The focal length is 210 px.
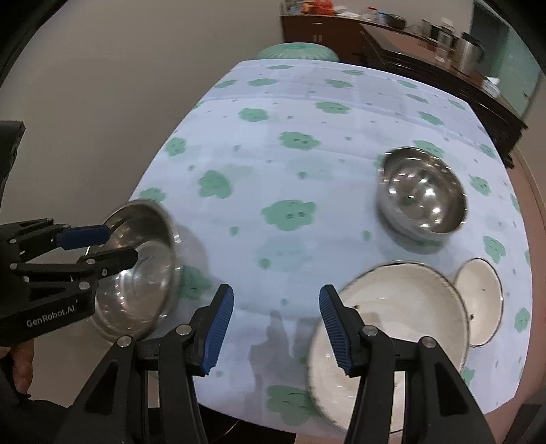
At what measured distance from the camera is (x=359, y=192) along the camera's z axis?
26.2 cm

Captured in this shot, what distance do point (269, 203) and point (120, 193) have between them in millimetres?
536

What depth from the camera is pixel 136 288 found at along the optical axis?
9.22 inches

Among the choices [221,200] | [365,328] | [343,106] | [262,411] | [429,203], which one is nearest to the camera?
[365,328]

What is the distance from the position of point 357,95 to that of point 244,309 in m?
0.468

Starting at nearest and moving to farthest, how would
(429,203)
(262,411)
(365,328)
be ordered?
1. (365,328)
2. (262,411)
3. (429,203)

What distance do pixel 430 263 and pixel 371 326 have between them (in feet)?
0.675

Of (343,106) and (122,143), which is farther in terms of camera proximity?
(122,143)

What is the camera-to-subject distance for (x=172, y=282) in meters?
0.179

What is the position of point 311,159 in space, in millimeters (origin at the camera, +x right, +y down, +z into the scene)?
(56, -94, 297)

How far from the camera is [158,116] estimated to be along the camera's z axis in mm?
607

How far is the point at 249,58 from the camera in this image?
116.4cm

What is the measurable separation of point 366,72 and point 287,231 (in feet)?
1.778

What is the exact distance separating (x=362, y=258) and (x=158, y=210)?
0.243 m

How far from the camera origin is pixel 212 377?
0.572 ft

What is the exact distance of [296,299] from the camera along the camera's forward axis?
212 millimetres

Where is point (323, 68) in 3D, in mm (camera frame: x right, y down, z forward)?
(139, -436, 460)

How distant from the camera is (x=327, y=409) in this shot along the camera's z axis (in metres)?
0.108

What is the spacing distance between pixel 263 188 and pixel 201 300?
0.544 feet

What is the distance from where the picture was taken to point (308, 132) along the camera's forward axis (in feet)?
1.067

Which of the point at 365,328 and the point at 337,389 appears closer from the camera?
the point at 365,328

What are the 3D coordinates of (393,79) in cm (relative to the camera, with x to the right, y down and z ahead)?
(34.3, -42.0, 42.4)
